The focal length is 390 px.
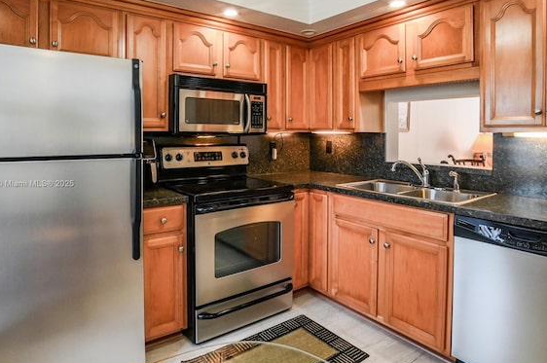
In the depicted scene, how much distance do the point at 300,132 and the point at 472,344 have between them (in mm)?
2251

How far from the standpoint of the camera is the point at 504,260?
1.94 metres

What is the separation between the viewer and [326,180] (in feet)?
10.4

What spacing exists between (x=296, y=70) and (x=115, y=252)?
2.15 meters

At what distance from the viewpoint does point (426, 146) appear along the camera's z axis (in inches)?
135

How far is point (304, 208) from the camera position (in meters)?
3.06

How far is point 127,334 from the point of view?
2.10m

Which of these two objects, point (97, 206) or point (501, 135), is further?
point (501, 135)

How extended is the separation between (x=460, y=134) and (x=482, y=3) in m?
1.43

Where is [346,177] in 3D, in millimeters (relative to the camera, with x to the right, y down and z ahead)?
(628, -34, 3406)

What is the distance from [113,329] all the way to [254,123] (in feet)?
5.60

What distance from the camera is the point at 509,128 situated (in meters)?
2.21

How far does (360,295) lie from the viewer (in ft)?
8.97

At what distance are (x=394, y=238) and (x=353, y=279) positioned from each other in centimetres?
50

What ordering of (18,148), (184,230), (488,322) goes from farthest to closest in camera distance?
(184,230)
(488,322)
(18,148)

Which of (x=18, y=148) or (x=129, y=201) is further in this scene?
(x=129, y=201)

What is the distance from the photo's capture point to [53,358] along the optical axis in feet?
6.18

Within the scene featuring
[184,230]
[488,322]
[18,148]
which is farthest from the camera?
[184,230]

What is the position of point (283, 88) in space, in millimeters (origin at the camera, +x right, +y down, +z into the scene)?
(83, -782, 3264)

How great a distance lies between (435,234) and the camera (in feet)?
7.30

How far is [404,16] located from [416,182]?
1193 millimetres

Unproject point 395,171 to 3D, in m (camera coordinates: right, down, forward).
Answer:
(0.97, -0.08, 3.14)

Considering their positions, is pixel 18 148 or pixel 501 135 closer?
pixel 18 148
